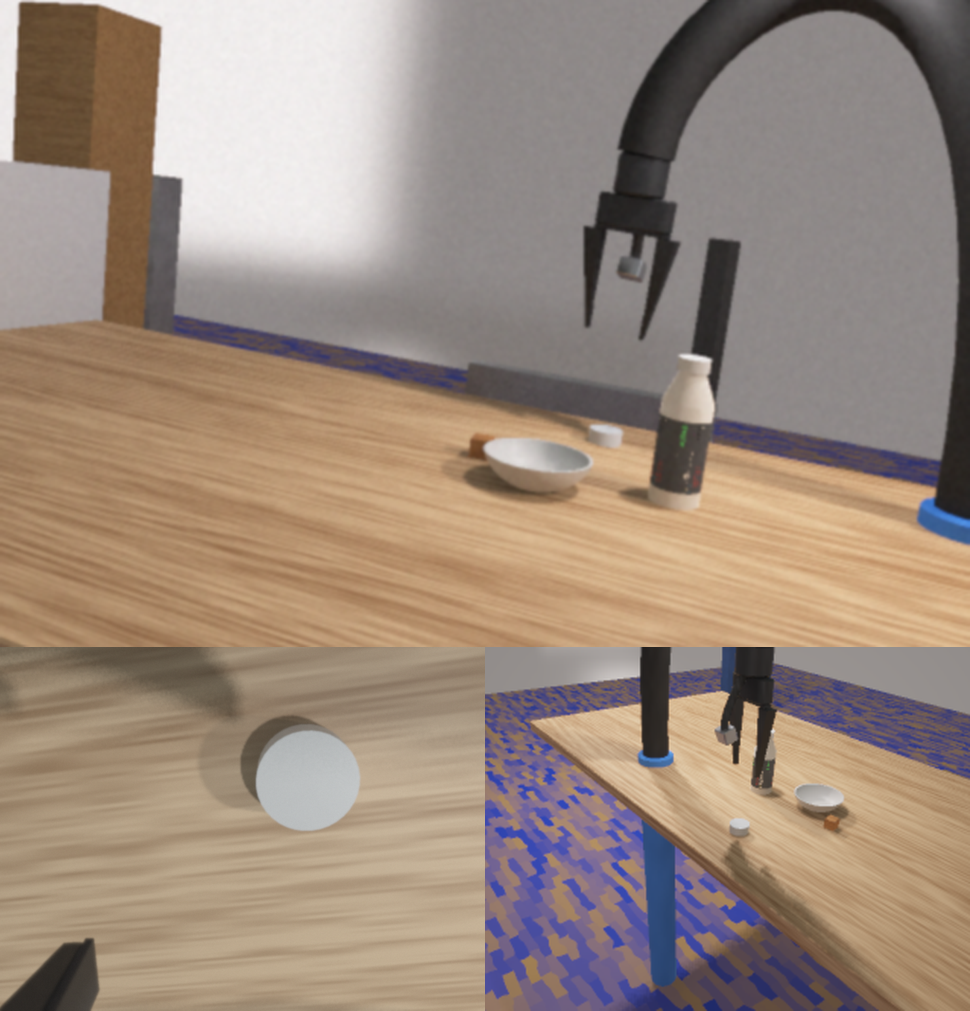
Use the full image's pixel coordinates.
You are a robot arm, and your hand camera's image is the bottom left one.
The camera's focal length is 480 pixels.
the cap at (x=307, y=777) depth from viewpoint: 17.9 centimeters.
